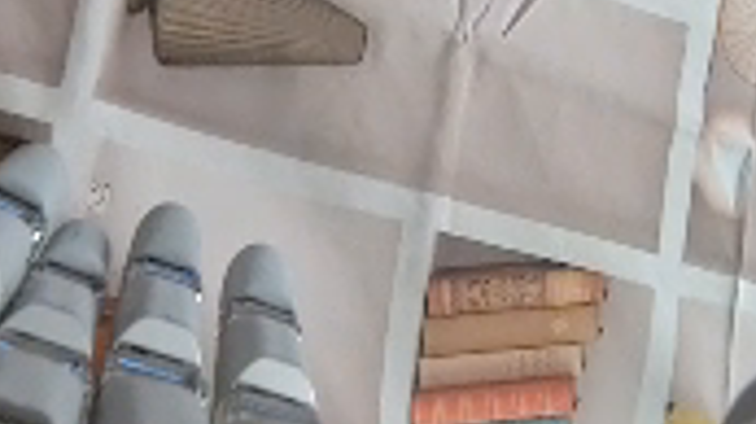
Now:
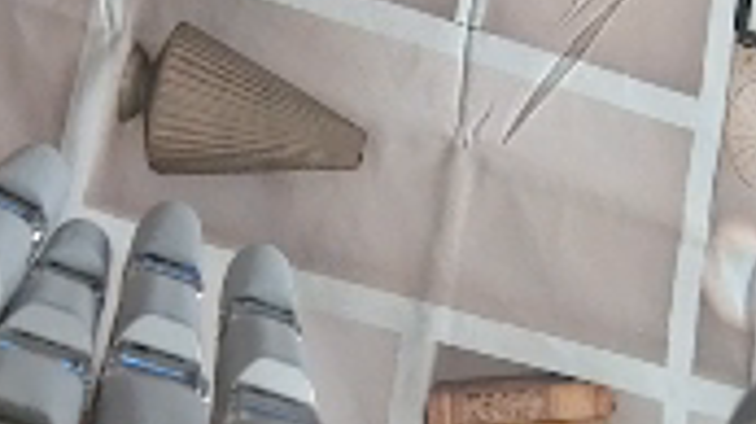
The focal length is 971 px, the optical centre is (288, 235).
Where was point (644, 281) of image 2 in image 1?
[638, 172]
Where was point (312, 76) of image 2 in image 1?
out of view
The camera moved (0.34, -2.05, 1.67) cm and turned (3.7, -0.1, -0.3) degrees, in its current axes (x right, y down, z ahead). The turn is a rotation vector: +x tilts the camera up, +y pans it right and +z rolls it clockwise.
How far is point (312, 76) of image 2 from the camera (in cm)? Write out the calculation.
Match in image 1: out of view, so can't triangulate
Depth by eye ≈ 54.0 cm
